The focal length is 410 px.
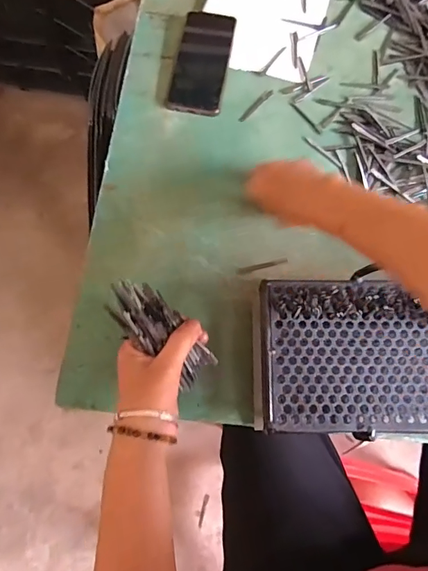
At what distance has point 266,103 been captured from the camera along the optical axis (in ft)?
1.871

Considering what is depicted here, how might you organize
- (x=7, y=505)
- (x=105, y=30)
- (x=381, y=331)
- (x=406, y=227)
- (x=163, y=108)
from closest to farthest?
(x=406, y=227), (x=381, y=331), (x=163, y=108), (x=105, y=30), (x=7, y=505)

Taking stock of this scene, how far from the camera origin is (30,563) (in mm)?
926

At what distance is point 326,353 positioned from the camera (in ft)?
1.295

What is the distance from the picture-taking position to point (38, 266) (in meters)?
1.180

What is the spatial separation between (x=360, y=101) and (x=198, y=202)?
274 millimetres

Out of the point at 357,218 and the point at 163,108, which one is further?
the point at 163,108

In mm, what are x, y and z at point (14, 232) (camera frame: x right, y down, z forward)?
(-571, -155, 1214)

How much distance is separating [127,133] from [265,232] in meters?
0.234

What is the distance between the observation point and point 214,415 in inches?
17.36

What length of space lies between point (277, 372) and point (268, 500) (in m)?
0.197

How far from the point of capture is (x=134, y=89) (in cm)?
58.3

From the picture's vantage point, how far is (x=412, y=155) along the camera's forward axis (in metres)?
0.532

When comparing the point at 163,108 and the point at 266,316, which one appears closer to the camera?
the point at 266,316

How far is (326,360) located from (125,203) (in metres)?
0.305

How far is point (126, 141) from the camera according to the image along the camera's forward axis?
0.553 metres

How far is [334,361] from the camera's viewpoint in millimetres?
392

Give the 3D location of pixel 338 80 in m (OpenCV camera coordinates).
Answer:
(0.179, -0.293, 0.578)

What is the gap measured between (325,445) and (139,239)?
13.67 inches

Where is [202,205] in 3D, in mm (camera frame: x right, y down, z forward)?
(-13, -101, 516)

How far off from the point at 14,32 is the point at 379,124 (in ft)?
3.727

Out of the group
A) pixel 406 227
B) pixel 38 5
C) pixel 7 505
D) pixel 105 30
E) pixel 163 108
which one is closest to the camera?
pixel 406 227
